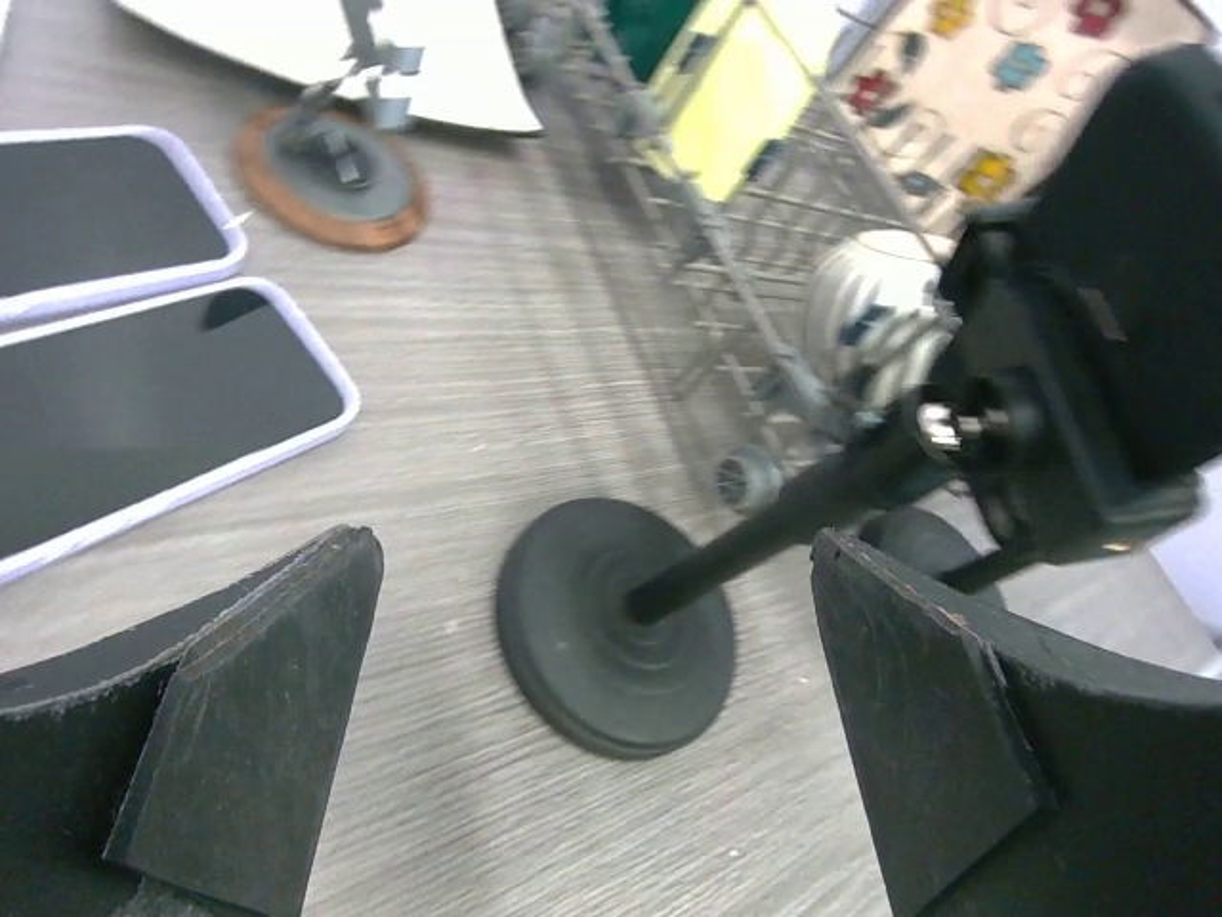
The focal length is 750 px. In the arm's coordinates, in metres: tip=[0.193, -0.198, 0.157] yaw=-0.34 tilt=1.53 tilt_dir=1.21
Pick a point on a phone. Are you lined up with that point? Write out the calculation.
Phone: pixel (138, 405)
Where the gripper would land if lowered straight down: (386, 745)
Offset right in the picture ≈ -0.108 m
Offset up in the picture ≈ 0.095 m
Picture right, in the arm's axes = (cos(yaw), sin(yaw)) = (cos(-0.34), sin(-0.34)) = (0.943, -0.333)
Picture up, in the arm's axes = (-sin(yaw), cos(yaw)) = (0.333, 0.943)
Move = offset right · picture right + offset up · picture up = -0.108 · (0.943, -0.333) + 0.095 · (0.333, 0.943) = (-0.070, 0.126) m
Target = tip + move = (0.193, -0.198) + (-0.070, 0.126) = (0.123, -0.072) m
Length of the move = √((-0.070)² + 0.126²) = 0.144 m
Lined up (within 0.02 m)? 0.144 ≥ 0.02, so no
